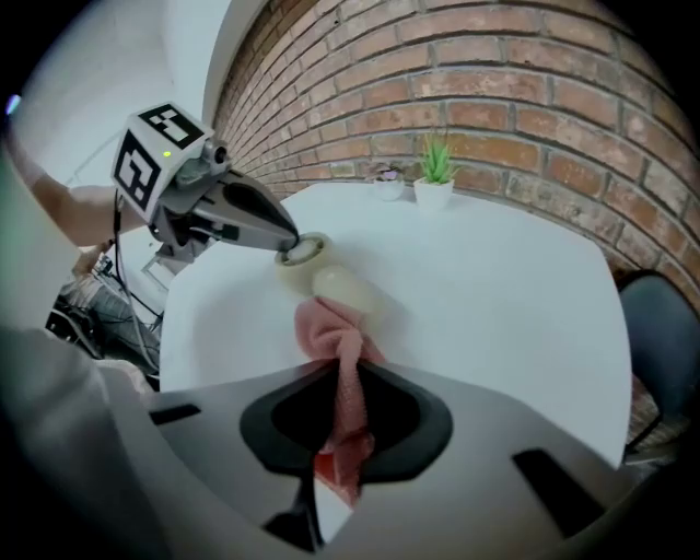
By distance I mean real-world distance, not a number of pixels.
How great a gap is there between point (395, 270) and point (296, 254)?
0.107 m

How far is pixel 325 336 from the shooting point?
0.114 metres

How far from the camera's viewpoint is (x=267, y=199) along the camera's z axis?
6.48 inches

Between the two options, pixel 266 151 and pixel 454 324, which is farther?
pixel 266 151

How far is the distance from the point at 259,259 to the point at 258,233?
0.145m

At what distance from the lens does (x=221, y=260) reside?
0.310m

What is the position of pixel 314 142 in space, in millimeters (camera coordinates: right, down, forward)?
(-117, -443, 448)

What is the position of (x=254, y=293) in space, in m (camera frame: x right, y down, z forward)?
(-0.130, 0.023, 0.206)

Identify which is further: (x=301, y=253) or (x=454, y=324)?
(x=301, y=253)

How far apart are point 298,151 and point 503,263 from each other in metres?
0.707

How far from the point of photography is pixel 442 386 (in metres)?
0.104

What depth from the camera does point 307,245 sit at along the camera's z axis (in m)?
0.171

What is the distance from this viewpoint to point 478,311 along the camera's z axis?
0.397 feet

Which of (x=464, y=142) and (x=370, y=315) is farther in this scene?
(x=464, y=142)

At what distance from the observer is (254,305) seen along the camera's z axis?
0.622 ft

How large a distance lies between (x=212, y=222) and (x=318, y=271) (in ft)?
0.367

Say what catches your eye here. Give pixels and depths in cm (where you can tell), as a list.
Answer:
- brick wall [514,97]
- pink cloth [333,328]: 11.8 cm
- fan [329,278]: 14.3 cm

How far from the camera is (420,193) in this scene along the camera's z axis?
0.792 ft
